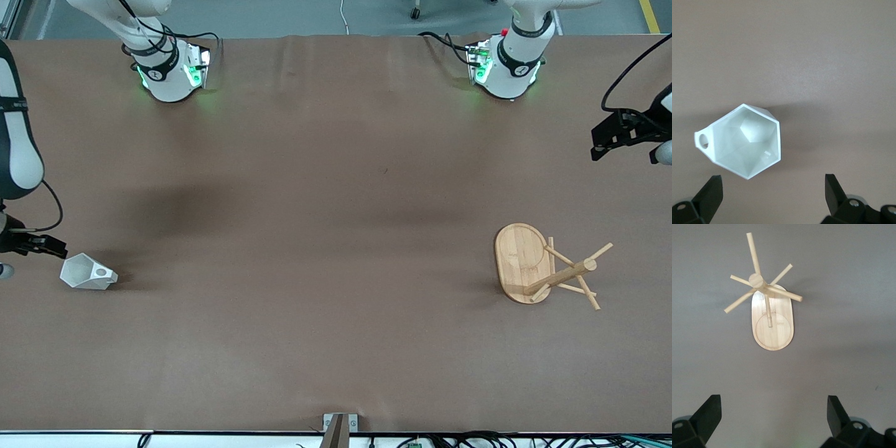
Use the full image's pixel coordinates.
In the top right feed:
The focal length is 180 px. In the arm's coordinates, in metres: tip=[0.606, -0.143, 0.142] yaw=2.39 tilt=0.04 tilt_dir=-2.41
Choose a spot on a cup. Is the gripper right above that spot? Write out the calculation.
Cup: pixel (747, 142)
Going straight down, the gripper lands at: (778, 141)
Offset right in the image ≈ -0.050 m
Offset up in the image ≈ 0.002 m
Image right, in the arm's axes = (cos(yaw), sin(yaw)) = (cos(2.39), sin(2.39)) = (-0.731, 0.683)
Image up, in the arm's axes = (-sin(yaw), cos(yaw)) = (-0.683, -0.731)
Move = offset right × image right + offset up × image up = -0.050 × (-0.731, 0.683) + 0.002 × (-0.683, -0.731) = (0.035, -0.036) m
Target = tip + move = (0.606, -0.143) + (0.035, -0.036) = (0.641, -0.179) m
Length of the move = √(0.035² + (-0.036)²) = 0.050 m
Lined up (within 0.02 m)? 0.050 ≥ 0.02, so no
